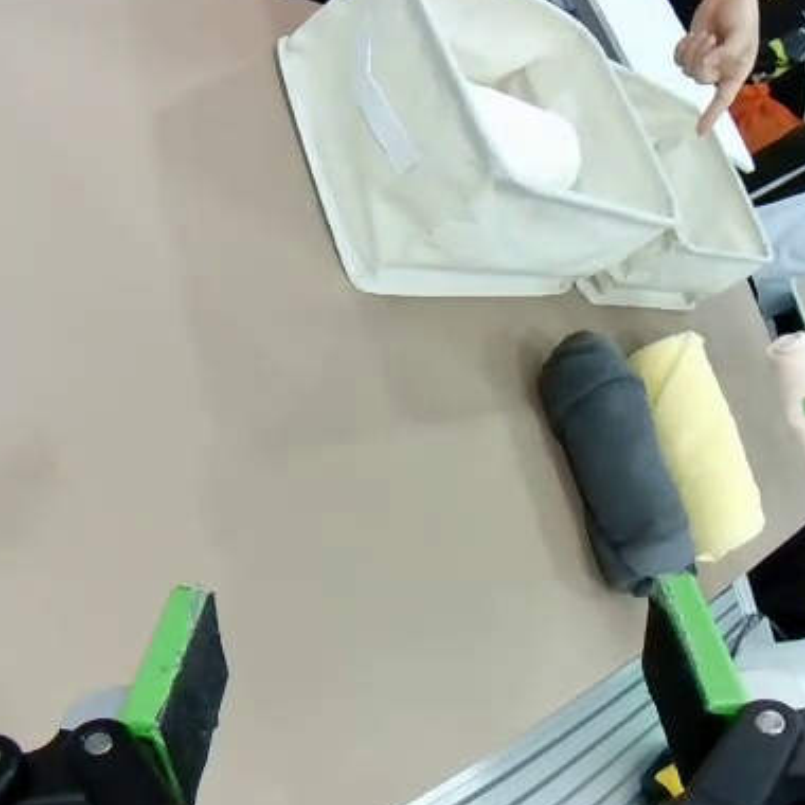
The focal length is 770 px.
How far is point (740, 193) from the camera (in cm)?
88.0
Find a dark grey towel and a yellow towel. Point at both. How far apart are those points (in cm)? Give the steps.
Dark grey towel: at (596, 403), depth ≈ 57.2 cm
Yellow towel: at (693, 424), depth ≈ 69.2 cm
Offset across the image ≈ 12.5 cm
Depth offset = 69.2 - 57.2 = 12.0 cm
Straight-line distance = √(offset across the image² + depth offset²) = √(12.5² + 12.0²) = 17.3 cm
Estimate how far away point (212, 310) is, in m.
0.419
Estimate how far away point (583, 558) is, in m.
0.578
